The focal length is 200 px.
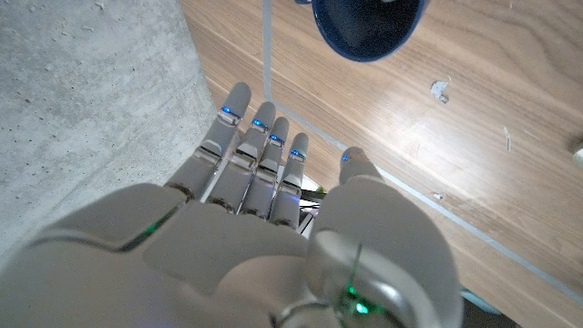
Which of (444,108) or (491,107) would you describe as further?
(444,108)

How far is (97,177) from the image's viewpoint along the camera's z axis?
48.2 centimetres

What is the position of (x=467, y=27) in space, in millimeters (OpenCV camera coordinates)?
(177, -128, 199)

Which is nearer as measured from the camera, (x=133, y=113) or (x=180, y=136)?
(x=133, y=113)

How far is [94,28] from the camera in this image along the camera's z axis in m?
0.33

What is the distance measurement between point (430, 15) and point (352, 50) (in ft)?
0.34

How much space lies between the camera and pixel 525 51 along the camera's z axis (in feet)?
0.62

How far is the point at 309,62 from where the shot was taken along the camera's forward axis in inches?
13.44

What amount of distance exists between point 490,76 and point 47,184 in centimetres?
72.7

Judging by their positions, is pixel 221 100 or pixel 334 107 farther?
pixel 221 100

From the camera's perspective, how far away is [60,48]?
0.31m

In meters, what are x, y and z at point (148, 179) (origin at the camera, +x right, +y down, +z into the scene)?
(-0.438, 0.029, 0.633)

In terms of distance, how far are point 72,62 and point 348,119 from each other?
1.580ft

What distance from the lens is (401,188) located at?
0.45m

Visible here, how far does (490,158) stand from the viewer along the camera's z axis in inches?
11.19

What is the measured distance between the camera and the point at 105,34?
1.145 feet

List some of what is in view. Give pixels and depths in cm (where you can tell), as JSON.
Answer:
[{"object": "small white scrap", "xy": [440, 88], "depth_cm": 25.4}, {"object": "dark blue cup", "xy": [370, 22]}]

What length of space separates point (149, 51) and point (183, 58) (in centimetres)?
8.9
